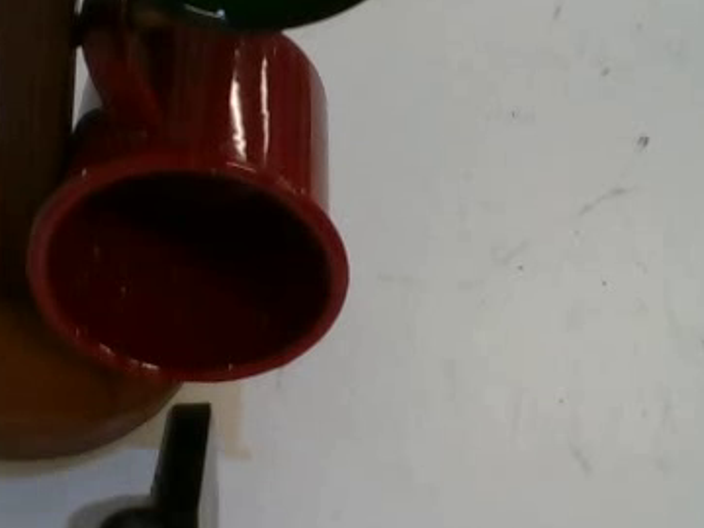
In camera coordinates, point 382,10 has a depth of 60.7 centimetres.
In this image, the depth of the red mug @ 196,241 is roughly 43.6 centimetres.
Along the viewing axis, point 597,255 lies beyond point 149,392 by 11.0 centimetres.
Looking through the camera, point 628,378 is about 48.5 centimetres away.
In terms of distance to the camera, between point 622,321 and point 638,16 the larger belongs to point 638,16.
